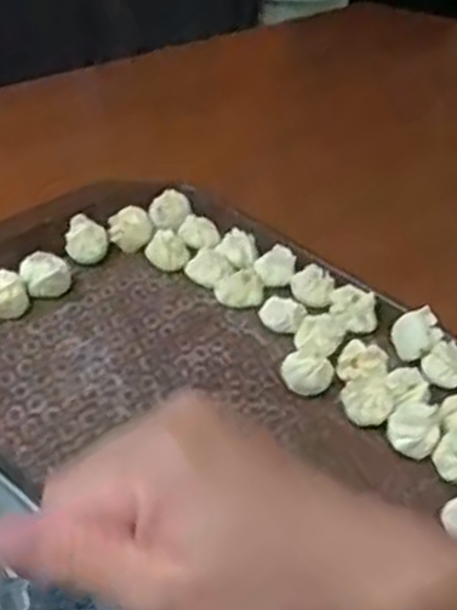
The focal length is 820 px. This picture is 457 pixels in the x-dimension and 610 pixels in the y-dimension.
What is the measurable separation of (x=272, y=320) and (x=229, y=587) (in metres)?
0.33

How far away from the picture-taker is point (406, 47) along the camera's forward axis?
0.99 m

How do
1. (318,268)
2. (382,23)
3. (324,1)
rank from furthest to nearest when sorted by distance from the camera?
(324,1) → (382,23) → (318,268)

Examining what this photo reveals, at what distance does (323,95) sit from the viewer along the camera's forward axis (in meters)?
1.05

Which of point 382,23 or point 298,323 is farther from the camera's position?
point 382,23

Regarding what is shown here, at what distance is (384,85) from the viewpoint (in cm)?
100.4

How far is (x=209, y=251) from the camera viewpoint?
0.60m

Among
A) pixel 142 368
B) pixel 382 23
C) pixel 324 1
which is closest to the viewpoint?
pixel 142 368

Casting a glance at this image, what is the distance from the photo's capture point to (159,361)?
1.710 feet

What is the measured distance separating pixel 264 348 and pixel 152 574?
12.25 inches

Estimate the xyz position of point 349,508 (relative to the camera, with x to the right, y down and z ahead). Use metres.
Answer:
(0.038, 0.064, 0.253)

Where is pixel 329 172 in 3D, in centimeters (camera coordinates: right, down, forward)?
(12.7, -16.5, 108.3)

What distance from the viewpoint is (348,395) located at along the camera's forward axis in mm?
490

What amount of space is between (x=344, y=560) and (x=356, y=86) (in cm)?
86.2

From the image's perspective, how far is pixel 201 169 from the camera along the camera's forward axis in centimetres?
113.9

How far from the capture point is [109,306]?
564 millimetres

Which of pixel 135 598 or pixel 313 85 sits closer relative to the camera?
pixel 135 598

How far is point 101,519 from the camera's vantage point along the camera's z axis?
235mm

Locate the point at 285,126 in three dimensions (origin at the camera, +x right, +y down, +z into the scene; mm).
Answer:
(72, -223, 1085)

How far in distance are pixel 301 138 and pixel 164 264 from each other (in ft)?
1.74

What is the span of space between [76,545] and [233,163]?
921 millimetres

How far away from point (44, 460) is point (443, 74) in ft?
2.31

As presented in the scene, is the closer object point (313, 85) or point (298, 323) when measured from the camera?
point (298, 323)
